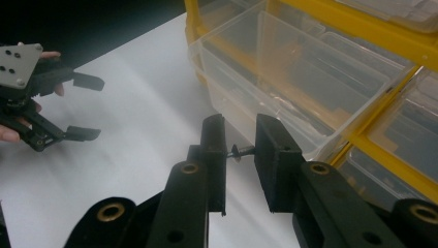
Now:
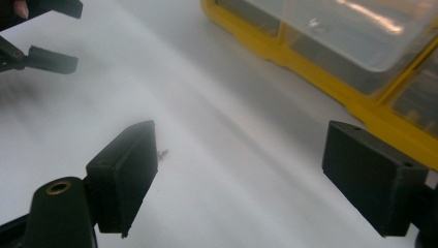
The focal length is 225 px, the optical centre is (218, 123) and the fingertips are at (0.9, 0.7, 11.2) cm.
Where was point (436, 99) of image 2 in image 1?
[361, 175]
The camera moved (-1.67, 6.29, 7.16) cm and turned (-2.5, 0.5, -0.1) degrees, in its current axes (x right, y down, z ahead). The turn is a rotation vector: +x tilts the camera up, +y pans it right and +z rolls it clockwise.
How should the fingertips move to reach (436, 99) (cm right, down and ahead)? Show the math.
Same point in image 1: (361, 175)
Lens distortion: small
Without the rotation = (361, 175) rotated by (2.5, -0.5, 0.1) degrees = (357, 165)
Disparity in x = 357 - 436 = -79 px
Pixels from centre = 357 - 218 = 139 px
Depth = (focal length × move right - pixels from centre × move ahead) / disparity = (225 × (-1.67) - 139 × 7.16) / (-79) = (-375.75 - 995.24) / (-79) = -1370.99 / (-79) = 17.4 cm
Right of the camera = (x - centre x) × depth / focal length = (436 - 218) × 17.4 / 225 = 16.9 cm
Down from the camera = (y - centre y) × depth / focal length = (99 - 123) × 17.4 / 225 = -1.9 cm
Offset = (right, down, depth) - fingertips = (16.9, -1.9, 17.4) - (0.9, 0.7, 11.2) = (16.0, -2.6, 6.2) cm
Between the fingers? no
